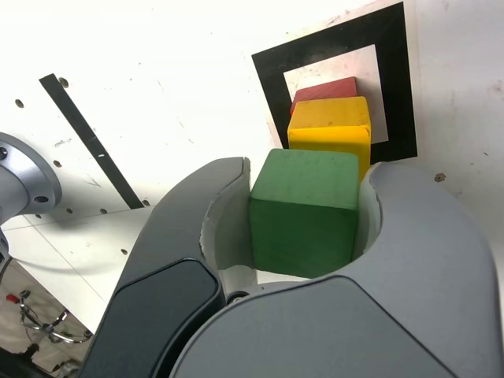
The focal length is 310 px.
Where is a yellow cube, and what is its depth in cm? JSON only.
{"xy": [331, 124], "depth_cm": 15.0}
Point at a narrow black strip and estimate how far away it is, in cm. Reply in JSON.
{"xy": [50, 82], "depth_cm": 26.8}
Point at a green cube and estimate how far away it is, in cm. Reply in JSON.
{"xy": [303, 210], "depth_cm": 10.9}
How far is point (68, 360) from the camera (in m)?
2.985
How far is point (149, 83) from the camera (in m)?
0.247
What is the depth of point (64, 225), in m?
0.391
